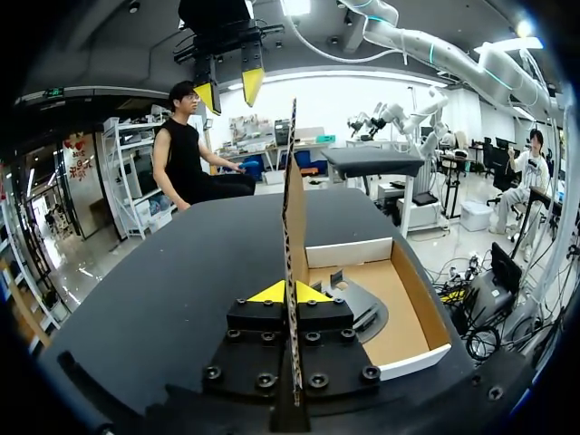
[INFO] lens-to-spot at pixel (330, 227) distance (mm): 405
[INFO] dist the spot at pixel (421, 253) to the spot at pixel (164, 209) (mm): 3593
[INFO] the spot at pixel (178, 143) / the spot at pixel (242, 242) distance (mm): 958
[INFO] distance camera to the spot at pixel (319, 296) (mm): 90
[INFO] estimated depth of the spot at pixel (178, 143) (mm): 969
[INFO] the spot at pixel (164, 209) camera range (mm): 2752
